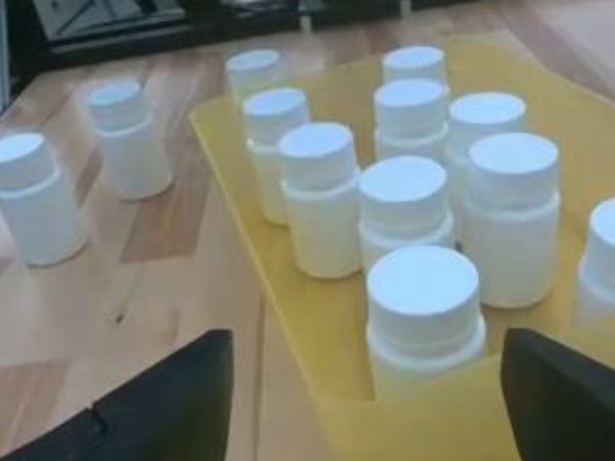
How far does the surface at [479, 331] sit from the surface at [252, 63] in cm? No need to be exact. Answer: About 27cm.
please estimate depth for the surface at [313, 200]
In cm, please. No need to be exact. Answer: About 30cm.
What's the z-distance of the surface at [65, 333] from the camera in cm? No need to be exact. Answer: About 33cm.
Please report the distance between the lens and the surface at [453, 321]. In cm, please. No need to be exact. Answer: About 19cm.
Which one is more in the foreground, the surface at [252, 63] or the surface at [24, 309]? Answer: The surface at [24, 309].
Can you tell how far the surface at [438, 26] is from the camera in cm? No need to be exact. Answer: About 64cm.
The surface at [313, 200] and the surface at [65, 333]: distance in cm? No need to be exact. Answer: About 15cm.
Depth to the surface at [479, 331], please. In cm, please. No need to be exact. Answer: About 20cm.
